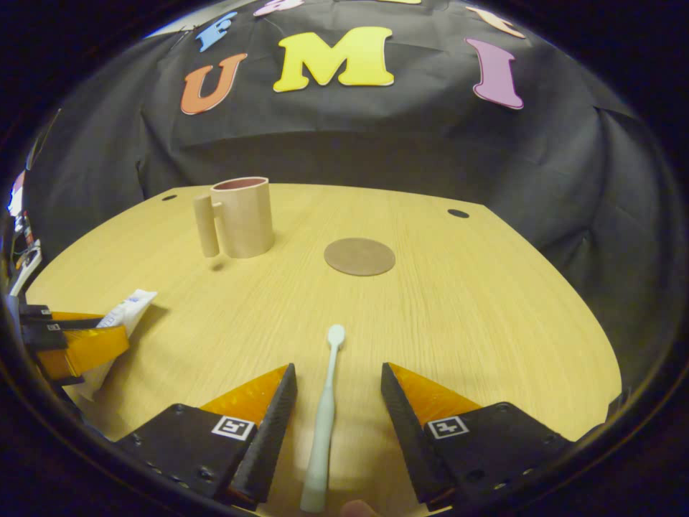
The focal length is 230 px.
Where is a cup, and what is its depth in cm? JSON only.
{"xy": [233, 203], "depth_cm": 21.8}
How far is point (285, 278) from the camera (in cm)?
23.4
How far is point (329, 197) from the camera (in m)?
0.492
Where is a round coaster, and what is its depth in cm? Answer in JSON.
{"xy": [360, 257], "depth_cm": 27.5}
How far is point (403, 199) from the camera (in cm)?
51.4
